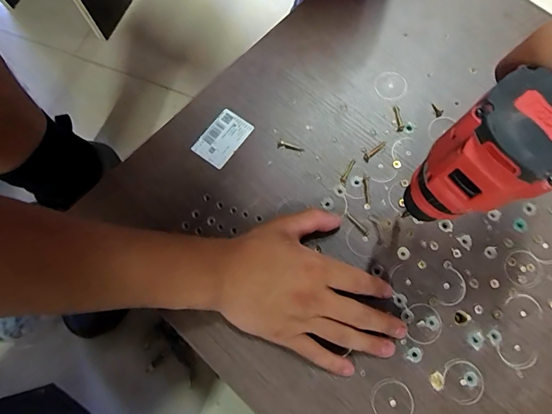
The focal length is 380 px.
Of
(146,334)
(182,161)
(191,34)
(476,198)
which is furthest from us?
(191,34)

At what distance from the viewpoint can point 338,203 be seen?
1.243 ft

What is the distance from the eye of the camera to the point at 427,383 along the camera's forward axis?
328mm

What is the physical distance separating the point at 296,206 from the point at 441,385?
0.209 meters

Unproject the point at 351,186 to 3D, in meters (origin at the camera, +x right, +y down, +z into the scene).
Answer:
(0.078, -0.021, 0.383)

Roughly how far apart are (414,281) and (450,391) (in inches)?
3.85

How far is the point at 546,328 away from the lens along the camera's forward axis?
338 millimetres

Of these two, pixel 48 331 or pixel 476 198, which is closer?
pixel 476 198

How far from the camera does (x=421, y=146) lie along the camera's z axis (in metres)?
0.391

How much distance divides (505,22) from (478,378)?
391 mm

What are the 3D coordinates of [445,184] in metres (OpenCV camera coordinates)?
(0.099, -0.013, 0.216)

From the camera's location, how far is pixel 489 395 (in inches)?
12.72

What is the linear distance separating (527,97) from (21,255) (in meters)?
0.289

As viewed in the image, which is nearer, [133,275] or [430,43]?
[133,275]

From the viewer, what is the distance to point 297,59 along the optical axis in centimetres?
43.1

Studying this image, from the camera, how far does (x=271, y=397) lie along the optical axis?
33.0cm

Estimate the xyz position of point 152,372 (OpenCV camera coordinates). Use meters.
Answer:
(-0.175, 0.235, 0.540)

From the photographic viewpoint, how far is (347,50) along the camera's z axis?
43.0 centimetres

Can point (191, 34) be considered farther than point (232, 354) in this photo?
Yes

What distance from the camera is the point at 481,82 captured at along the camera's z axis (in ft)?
1.363

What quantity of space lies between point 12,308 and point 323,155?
11.41 inches

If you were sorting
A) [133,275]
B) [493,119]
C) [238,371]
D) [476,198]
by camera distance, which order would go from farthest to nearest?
1. [238,371]
2. [133,275]
3. [476,198]
4. [493,119]

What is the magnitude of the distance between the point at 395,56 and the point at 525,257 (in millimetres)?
254
